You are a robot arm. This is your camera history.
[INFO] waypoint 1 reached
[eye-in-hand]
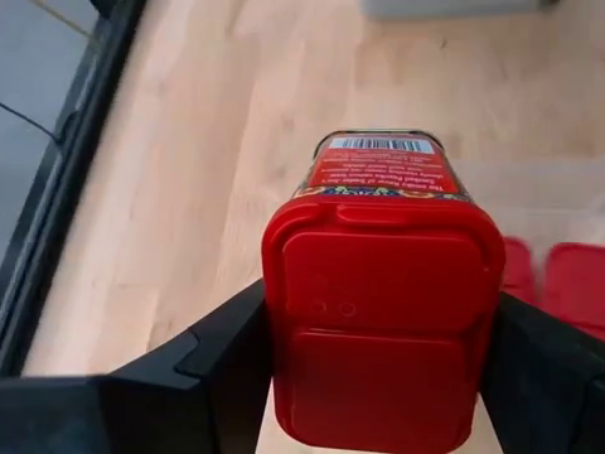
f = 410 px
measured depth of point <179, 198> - 37 cm.
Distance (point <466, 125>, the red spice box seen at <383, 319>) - 29 cm.
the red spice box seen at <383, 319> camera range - 8 cm.
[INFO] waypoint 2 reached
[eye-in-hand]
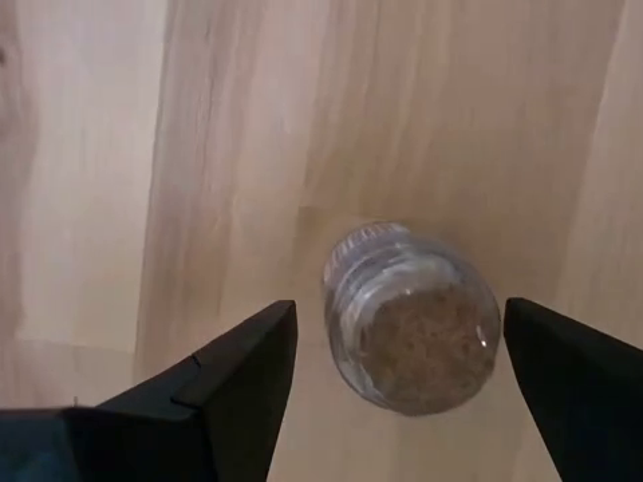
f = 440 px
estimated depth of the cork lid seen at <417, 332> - 9 cm.
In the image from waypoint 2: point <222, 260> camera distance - 14 cm.
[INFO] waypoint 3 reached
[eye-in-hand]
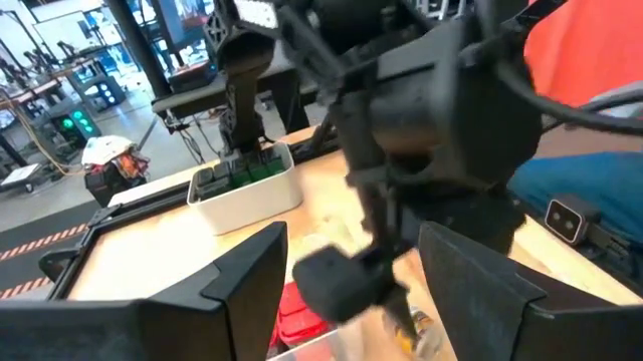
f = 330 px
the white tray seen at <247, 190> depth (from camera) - 55 cm.
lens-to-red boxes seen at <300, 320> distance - 30 cm.
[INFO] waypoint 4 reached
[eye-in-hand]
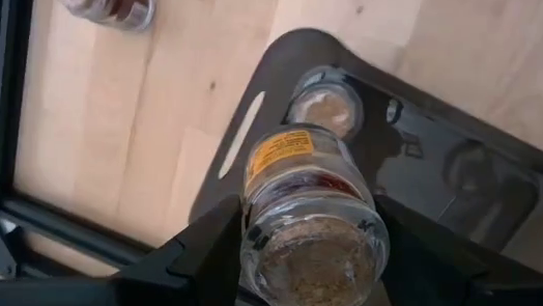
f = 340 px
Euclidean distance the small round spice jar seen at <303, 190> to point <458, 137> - 18 cm.
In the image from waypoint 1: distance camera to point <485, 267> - 7 cm.
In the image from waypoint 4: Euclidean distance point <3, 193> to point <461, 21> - 39 cm.
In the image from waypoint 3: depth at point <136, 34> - 88 cm.
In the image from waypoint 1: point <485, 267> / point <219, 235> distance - 29 cm.
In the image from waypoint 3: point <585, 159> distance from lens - 71 cm.
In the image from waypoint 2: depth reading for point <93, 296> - 14 cm.
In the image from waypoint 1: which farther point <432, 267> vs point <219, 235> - Point <219, 235>.
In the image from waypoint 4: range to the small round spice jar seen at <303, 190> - 8 cm.
